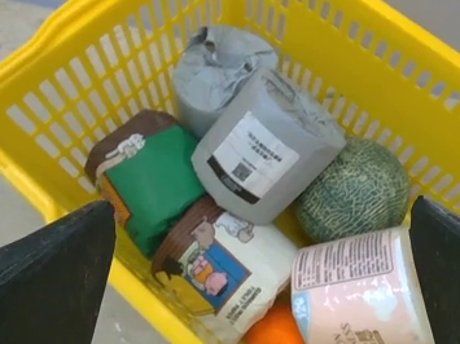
Should the TCP slide left or right to align with the label @ (250, 159)?

left

If the gripper moves 300 mm in the direction it points, is it still short of the label @ (250, 159), or not? Yes or no?

no

